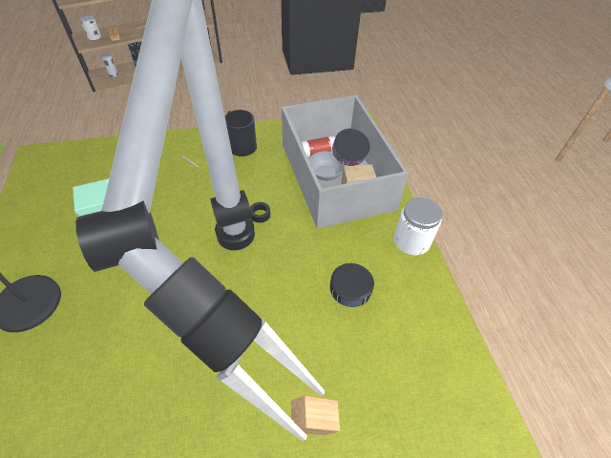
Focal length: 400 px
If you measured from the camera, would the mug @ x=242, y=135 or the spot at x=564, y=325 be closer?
The mug @ x=242, y=135
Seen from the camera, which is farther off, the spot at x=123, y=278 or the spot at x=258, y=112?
The spot at x=258, y=112
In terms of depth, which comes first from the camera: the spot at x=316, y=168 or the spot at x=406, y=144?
The spot at x=316, y=168
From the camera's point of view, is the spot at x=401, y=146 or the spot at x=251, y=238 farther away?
The spot at x=401, y=146
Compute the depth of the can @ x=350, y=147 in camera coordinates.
About 91.8 cm
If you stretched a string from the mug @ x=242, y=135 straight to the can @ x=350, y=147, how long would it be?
About 27.4 cm
